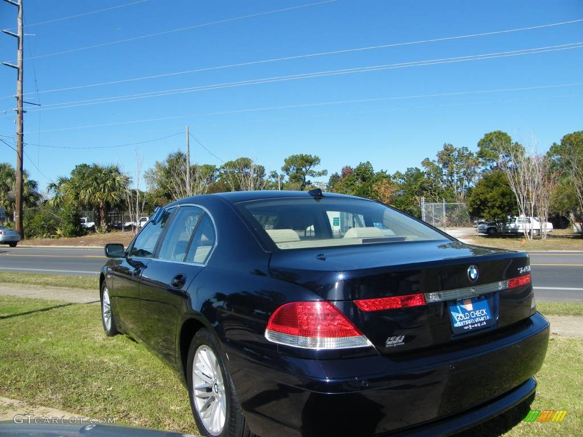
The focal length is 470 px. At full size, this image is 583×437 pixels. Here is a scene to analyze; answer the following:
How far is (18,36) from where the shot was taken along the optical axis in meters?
28.3

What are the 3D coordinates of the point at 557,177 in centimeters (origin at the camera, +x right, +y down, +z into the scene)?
(2025, -315, 3550)

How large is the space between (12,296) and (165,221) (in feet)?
20.6

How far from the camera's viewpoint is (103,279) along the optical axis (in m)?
5.61

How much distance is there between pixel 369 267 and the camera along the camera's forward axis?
7.49 ft

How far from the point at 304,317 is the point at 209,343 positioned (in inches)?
33.3

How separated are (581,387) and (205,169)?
63.8 metres

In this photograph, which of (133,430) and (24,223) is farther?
(24,223)

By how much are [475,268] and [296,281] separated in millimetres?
985

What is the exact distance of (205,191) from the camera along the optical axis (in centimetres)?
3516

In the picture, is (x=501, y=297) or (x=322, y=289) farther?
(x=501, y=297)

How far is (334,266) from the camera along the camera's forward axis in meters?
2.31

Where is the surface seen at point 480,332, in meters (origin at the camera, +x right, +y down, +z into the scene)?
(1.01, 0.60, 2.47)

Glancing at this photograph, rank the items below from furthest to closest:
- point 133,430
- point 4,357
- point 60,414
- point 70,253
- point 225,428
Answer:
point 70,253
point 4,357
point 60,414
point 225,428
point 133,430

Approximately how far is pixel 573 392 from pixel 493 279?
1.66m

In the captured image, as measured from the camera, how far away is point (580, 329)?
211 inches

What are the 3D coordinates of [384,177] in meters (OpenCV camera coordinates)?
(11.25, -5.02, 56.62)

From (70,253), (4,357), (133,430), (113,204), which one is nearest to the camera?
(133,430)

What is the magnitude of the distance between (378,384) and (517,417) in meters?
1.64

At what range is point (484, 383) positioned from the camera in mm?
2393

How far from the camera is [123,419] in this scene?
3.26 metres

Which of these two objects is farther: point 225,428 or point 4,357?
point 4,357

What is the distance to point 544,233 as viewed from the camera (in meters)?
25.9
